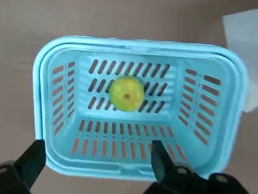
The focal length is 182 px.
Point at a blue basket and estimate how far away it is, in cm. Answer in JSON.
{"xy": [140, 42], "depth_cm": 26.3}
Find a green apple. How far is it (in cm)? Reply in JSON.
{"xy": [127, 93], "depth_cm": 39.1}
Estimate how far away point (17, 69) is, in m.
0.454
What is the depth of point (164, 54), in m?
0.271
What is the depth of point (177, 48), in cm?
26.0
